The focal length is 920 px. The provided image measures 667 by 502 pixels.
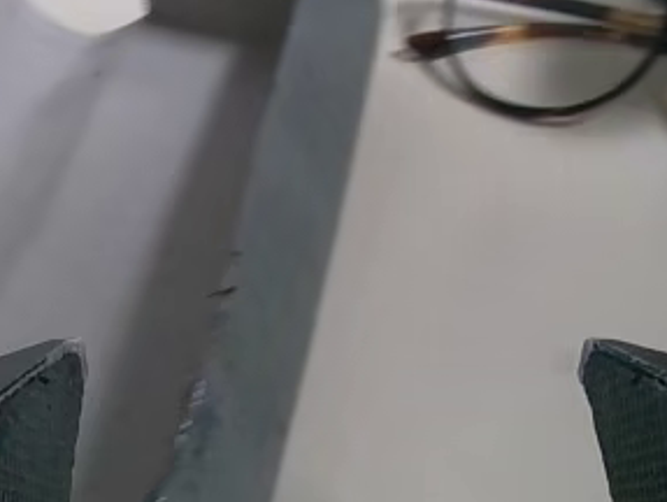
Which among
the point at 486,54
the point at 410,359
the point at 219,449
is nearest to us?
the point at 219,449

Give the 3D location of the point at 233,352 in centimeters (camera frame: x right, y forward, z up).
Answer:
(-1.4, 12.9, -1.4)

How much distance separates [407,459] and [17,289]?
3.23 inches

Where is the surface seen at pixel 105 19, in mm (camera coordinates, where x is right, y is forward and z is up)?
(-60, 240, 61)

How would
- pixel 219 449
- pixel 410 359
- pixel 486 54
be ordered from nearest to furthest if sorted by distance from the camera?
pixel 219 449 → pixel 410 359 → pixel 486 54

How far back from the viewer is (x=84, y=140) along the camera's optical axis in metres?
0.204

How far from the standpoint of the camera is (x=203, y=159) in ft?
0.653

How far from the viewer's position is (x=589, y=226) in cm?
19.4

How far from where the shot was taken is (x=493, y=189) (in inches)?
7.90

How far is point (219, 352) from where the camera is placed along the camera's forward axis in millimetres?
126

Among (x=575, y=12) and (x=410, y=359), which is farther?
(x=575, y=12)

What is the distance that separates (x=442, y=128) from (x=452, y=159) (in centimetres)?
1.0

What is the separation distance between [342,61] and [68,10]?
0.312ft

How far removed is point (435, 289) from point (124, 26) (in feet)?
0.358

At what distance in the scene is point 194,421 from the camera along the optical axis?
117mm

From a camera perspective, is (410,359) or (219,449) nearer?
(219,449)

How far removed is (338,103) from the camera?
179 millimetres

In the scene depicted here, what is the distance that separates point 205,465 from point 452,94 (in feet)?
0.430

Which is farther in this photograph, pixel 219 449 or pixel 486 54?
pixel 486 54

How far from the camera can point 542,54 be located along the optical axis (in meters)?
0.232

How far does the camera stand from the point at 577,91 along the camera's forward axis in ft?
0.732

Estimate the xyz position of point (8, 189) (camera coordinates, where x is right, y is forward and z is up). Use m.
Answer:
(-0.070, 0.193, 0.013)
